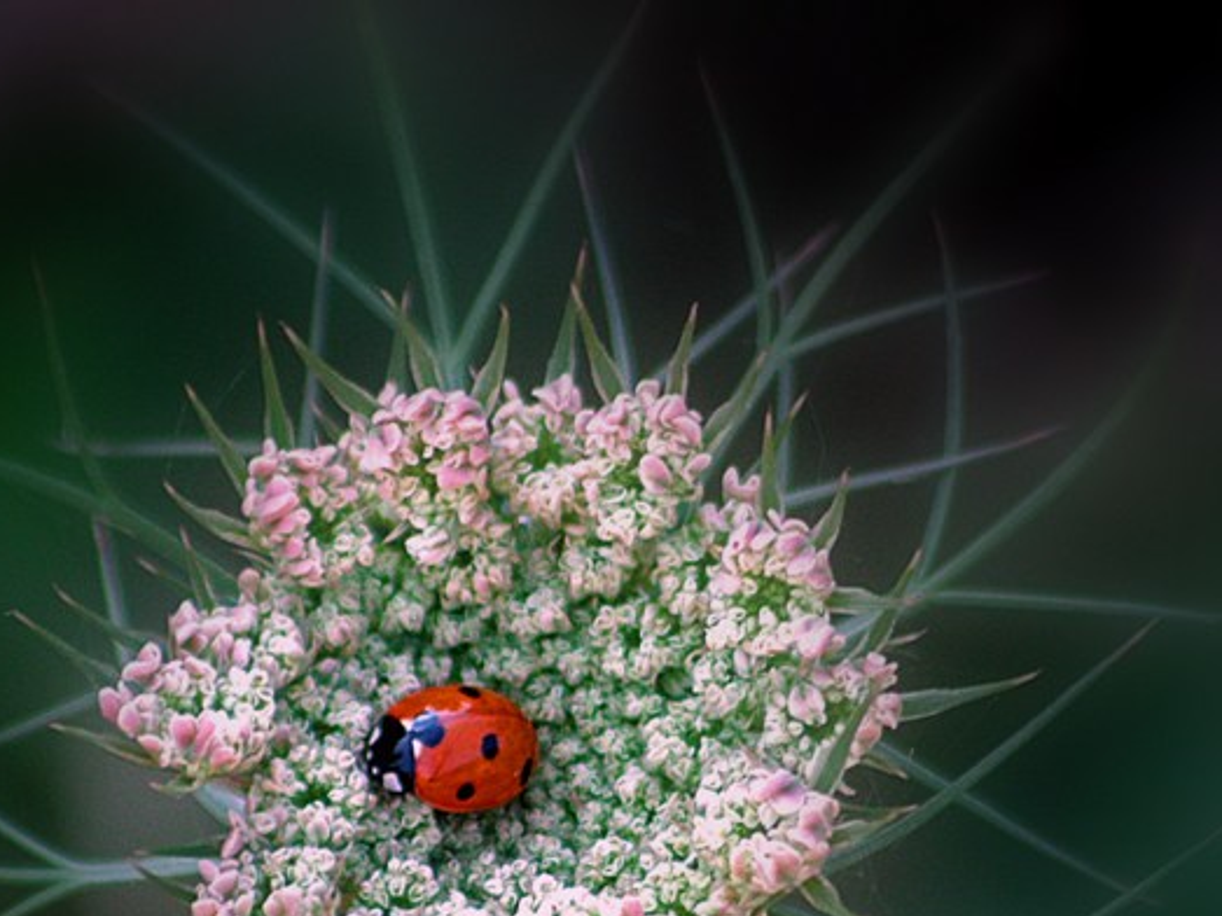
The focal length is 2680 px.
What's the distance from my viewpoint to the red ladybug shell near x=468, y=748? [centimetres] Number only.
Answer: 11.3
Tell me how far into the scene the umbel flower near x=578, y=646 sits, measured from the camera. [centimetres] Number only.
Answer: 12.1
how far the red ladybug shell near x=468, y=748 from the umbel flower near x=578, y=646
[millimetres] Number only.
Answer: 11
